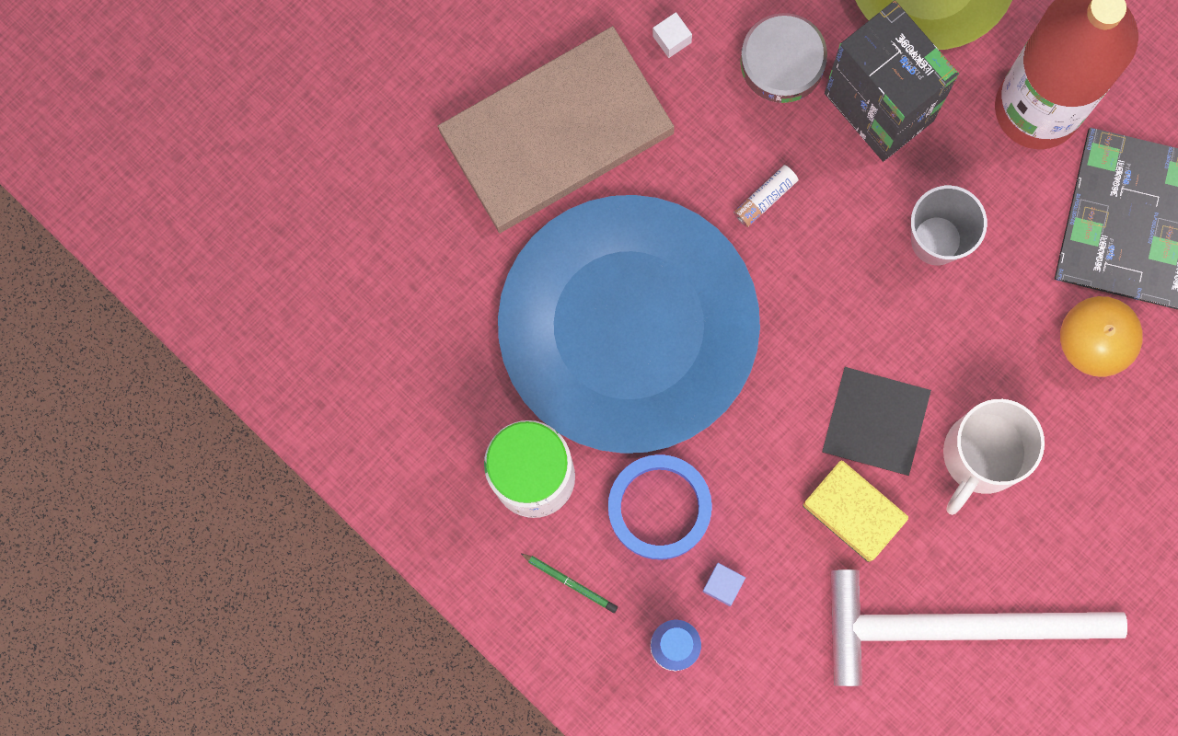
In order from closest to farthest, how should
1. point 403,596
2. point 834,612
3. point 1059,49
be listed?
point 1059,49 < point 834,612 < point 403,596

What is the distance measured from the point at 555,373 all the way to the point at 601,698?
12.61 inches

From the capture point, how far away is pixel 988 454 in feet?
6.651

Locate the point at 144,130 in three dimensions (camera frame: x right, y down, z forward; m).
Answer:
(-0.449, -0.241, 2.099)

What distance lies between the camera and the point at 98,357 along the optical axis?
2964mm

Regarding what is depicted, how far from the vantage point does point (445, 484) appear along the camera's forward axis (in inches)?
80.26

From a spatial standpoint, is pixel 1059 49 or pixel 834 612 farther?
pixel 834 612

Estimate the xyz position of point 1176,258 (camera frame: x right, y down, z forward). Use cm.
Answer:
(58.0, -10.8, 204.7)

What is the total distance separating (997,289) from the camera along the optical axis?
6.744 feet

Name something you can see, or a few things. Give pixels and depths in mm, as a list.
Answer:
- bottle [675, 645]: 1895 mm
- cup [947, 224]: 2062 mm

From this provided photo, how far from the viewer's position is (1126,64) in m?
1.845

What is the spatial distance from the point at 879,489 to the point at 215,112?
76.5 cm

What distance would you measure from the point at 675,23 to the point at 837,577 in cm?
57.2

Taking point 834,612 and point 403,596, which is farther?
point 403,596

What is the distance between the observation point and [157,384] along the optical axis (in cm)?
295.7

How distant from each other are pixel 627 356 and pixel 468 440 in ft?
0.579

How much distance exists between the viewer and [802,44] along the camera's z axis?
2061 mm

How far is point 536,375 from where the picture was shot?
6.694 feet
